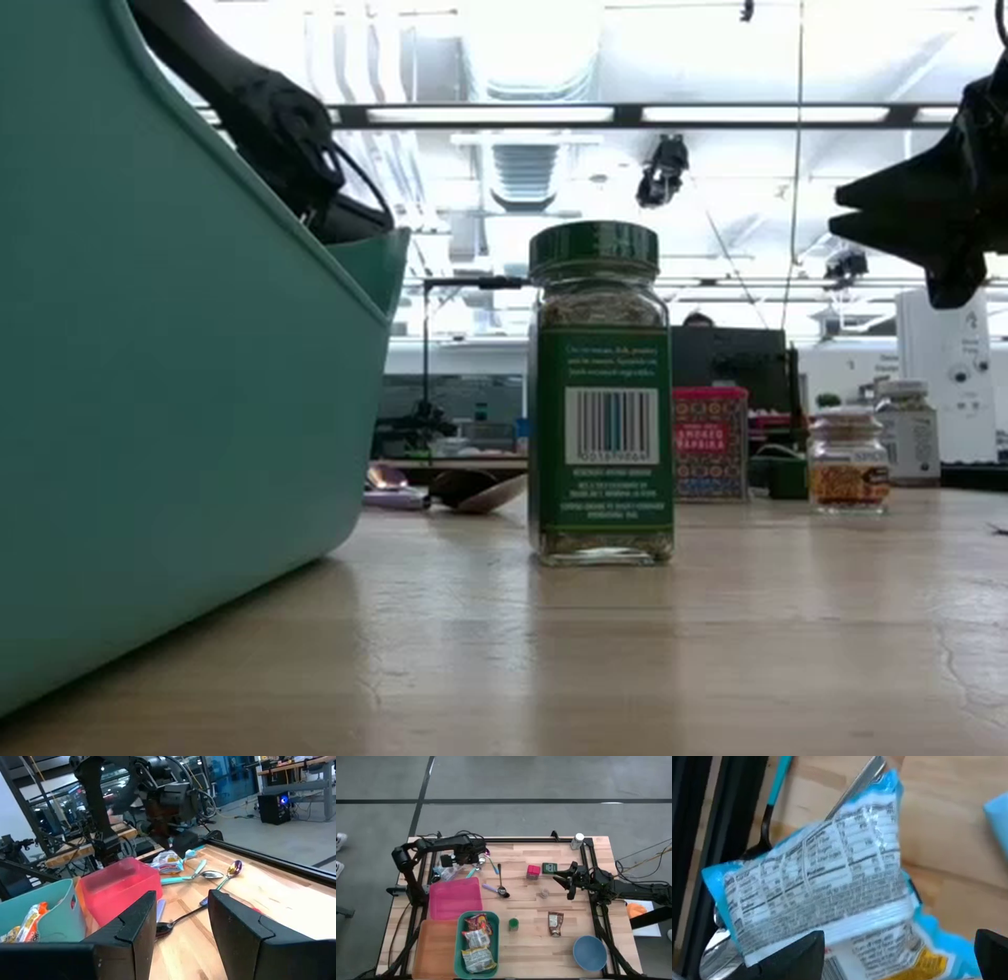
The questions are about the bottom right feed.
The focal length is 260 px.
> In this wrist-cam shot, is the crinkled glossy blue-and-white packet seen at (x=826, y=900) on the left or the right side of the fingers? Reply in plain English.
Compared with the jaws, the crinkled glossy blue-and-white packet seen at (x=826, y=900) is off to the left.
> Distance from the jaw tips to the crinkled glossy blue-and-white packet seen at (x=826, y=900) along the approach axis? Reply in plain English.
The forward distance from the fingertips along the gripper's pointing direction to the crinkled glossy blue-and-white packet seen at (x=826, y=900) is 1.6 centimeters.
